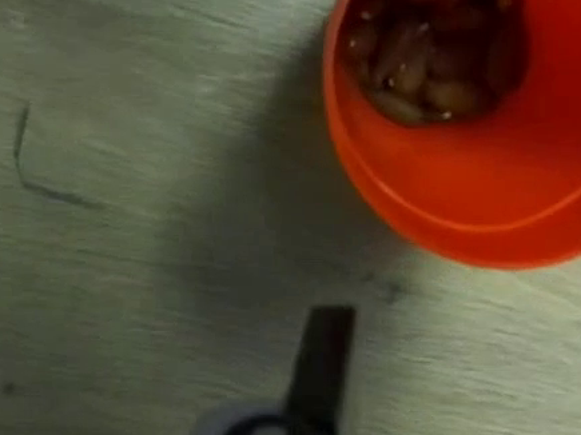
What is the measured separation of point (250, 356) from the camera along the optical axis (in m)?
0.351

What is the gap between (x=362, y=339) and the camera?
13.82 inches

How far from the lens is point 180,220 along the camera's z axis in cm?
33.9

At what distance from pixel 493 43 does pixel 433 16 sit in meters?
0.021

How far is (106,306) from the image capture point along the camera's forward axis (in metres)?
0.345

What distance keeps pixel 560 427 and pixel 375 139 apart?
0.145 m

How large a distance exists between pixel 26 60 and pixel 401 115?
12.0cm

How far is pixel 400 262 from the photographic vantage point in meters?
0.345

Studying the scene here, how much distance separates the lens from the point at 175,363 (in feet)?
1.150

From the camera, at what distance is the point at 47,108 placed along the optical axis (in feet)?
1.078

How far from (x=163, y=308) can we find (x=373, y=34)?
0.390 ft

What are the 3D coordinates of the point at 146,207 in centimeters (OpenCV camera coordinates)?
(-4.7, -0.3, 33.7)

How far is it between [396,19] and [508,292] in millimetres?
109

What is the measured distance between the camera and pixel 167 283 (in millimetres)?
344

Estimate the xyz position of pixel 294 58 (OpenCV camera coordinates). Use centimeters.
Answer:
(0.2, -5.2, 32.7)

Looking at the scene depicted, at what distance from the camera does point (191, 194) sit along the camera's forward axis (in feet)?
1.104

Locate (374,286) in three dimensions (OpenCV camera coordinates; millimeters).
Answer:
(30, 25, 347)
